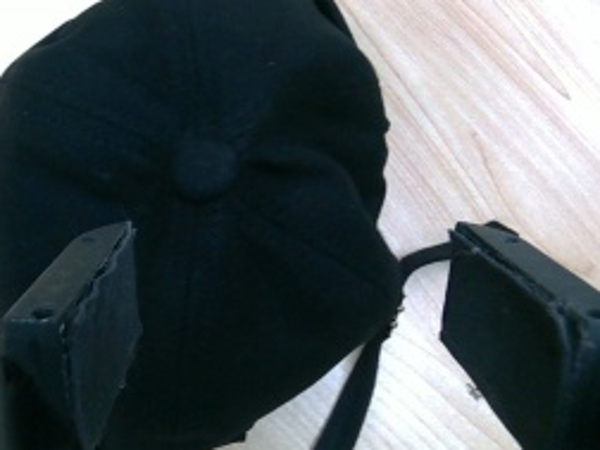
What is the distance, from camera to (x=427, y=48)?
0.910 feet

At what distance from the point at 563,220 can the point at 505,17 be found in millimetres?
113

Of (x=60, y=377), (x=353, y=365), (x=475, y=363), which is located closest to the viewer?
(x=60, y=377)

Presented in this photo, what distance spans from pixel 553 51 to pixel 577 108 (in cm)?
3.4

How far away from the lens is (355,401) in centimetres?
25.1

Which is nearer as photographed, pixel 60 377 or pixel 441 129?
pixel 60 377

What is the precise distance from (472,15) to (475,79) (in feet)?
0.12

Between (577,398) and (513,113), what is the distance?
243 millimetres

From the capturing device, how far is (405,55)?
0.27m

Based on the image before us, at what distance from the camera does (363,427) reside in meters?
0.25

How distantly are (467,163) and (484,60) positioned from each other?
0.187 feet

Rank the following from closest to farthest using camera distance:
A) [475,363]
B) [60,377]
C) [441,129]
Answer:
[60,377], [475,363], [441,129]

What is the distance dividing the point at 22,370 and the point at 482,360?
0.07 metres

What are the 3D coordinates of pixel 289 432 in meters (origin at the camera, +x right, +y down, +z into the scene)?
(-0.006, 0.097, 0.242)

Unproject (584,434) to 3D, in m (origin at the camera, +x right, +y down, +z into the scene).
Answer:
(0.038, 0.028, 0.073)

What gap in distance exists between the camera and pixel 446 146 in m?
0.28

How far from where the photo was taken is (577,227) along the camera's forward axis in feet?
0.95

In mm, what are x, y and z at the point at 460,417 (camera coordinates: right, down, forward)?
(78, 95, 264)

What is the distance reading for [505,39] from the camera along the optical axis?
28.9 cm

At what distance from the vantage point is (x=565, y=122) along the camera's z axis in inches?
11.57

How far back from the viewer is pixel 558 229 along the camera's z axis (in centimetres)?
28.7

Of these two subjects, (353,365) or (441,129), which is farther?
(441,129)
